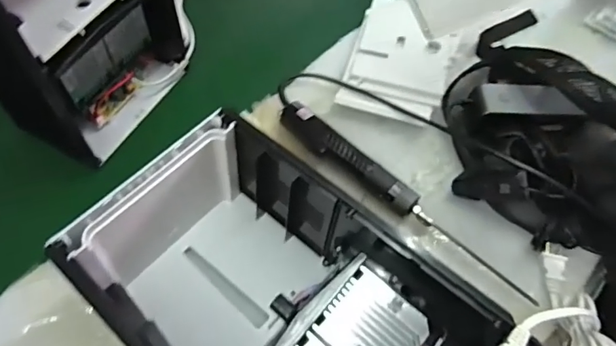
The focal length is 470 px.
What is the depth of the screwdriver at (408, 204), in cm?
54.4
